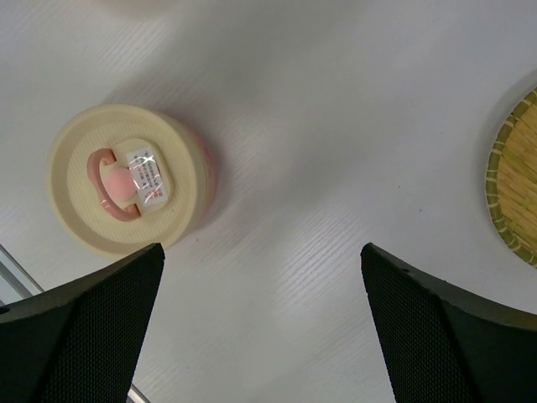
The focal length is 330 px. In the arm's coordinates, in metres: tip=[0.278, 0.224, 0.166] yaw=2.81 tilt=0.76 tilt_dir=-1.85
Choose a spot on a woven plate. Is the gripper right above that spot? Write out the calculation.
Woven plate: at (512, 170)
Where the gripper would land: (269, 207)
Error right in the image: about 0.201 m
Error up in the image: about 0.037 m
Image right, in the arm's axes = (cos(yaw), sin(yaw)) = (cos(2.81), sin(2.81)) = (-0.946, 0.326)
Image up, in the arm's axes = (-sin(yaw), cos(yaw)) = (-0.326, -0.946)
Move = error right * image right + error up * image up = 0.201 * (-0.946, 0.326) + 0.037 * (-0.326, -0.946) = (-0.202, 0.031) m
New position = tip + move = (0.278, 0.224) + (-0.202, 0.031) = (0.076, 0.255) m
Length of the move = sqrt((-0.202)^2 + 0.031^2) = 0.204 m
Lined up (within 0.02 m)? 0.204 >= 0.02, so no
